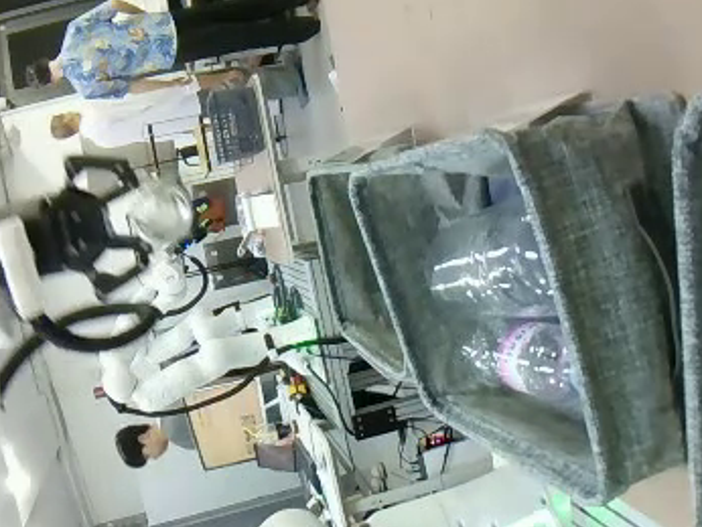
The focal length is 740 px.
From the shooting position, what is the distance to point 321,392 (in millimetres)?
2425

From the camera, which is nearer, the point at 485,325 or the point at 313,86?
the point at 485,325

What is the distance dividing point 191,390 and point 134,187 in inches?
69.21

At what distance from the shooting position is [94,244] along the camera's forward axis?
2.103 feet

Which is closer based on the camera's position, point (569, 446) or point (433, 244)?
point (569, 446)

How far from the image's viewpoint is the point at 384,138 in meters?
0.80

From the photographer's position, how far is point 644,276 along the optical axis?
35.7 cm

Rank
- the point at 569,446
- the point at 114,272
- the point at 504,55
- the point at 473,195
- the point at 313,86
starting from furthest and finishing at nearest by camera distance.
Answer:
the point at 313,86 → the point at 114,272 → the point at 473,195 → the point at 504,55 → the point at 569,446

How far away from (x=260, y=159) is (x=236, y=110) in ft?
0.63

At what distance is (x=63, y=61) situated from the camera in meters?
4.18

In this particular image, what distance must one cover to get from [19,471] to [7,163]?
2.60 m

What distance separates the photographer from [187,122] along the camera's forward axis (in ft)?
16.33

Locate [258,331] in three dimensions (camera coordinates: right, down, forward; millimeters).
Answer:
(-313, 225, 2450)

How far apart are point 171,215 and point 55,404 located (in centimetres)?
560.8

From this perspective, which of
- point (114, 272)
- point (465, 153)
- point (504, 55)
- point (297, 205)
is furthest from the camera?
point (297, 205)

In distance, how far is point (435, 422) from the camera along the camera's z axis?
2.41 meters

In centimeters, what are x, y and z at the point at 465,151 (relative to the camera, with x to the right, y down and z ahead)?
(6.3, -6.3, 39.9)

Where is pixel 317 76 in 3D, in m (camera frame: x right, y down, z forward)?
(-0.226, -1.226, 4.663)

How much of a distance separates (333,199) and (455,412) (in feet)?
1.43

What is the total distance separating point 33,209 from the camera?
23.64 inches

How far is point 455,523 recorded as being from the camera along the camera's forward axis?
2.985 feet

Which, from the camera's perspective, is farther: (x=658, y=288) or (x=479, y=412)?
(x=479, y=412)

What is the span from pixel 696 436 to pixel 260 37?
180.21 inches
